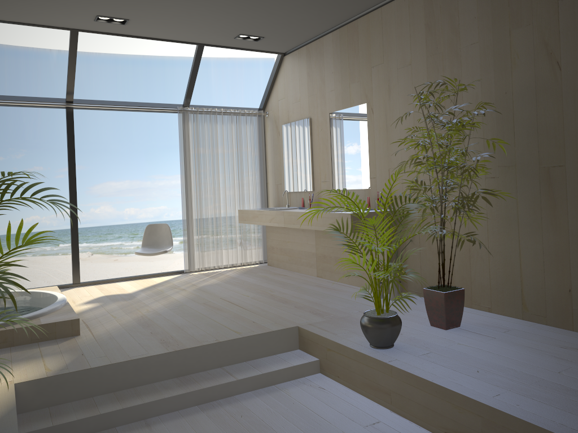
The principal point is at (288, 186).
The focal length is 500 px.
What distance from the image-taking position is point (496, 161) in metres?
3.74

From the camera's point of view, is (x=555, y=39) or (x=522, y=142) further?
(x=522, y=142)

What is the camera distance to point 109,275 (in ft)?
51.1

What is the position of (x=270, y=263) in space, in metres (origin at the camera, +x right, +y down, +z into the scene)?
(-0.24, 1.02, 6.64)

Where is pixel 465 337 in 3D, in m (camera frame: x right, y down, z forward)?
(1.15, 0.98, 3.24)

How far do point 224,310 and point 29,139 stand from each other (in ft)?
41.9

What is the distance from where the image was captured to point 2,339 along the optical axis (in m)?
3.43

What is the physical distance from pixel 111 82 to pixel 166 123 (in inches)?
81.4

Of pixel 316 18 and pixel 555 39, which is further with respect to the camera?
pixel 316 18

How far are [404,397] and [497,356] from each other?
613 millimetres

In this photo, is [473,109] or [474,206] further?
[473,109]

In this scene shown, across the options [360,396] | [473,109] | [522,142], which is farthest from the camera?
[473,109]

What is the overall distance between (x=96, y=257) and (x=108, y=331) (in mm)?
12593

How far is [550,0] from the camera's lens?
3.33m

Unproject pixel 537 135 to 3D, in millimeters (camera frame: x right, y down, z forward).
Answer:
(1715, -352, 3446)

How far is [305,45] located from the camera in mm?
5954

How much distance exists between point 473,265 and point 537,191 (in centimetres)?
81

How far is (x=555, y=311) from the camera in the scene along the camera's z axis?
3.38 m

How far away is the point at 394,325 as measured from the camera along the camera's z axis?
3.02 metres

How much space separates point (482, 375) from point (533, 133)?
175cm

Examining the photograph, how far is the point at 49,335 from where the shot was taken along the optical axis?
3577mm

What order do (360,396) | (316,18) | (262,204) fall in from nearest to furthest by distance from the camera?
(360,396) < (316,18) < (262,204)

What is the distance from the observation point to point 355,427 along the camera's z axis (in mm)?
2647
